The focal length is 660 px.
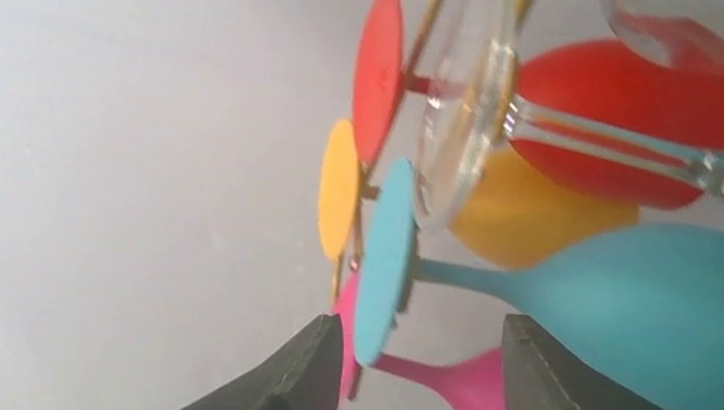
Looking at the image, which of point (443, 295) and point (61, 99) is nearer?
point (61, 99)

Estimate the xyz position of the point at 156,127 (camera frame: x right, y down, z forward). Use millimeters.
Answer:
(-149, -56, 504)

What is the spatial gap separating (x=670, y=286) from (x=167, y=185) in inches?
15.20

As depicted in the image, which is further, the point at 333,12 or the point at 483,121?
the point at 333,12

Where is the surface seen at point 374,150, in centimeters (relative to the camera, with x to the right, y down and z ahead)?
(0.6, -2.3, 28.5)

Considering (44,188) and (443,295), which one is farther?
(443,295)

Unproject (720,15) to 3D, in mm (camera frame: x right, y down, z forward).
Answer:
(150, -80, 265)

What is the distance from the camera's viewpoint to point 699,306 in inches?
8.47

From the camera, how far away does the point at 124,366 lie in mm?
516

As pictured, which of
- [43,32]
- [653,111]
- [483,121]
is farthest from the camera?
[43,32]

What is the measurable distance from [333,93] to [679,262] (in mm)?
341

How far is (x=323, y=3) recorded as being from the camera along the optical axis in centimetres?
51.1

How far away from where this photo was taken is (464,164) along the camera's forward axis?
0.17m

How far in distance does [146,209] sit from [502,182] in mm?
285

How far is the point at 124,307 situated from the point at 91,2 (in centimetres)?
22.2

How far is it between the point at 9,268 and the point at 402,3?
38.1 cm

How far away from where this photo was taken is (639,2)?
0.26 metres

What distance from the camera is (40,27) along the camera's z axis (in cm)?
48.8

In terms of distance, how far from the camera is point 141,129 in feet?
1.65

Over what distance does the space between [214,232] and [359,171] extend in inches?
9.12

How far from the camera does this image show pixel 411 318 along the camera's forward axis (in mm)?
543

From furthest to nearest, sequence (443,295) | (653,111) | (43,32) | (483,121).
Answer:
(443,295) → (43,32) → (653,111) → (483,121)

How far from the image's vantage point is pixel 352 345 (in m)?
0.25
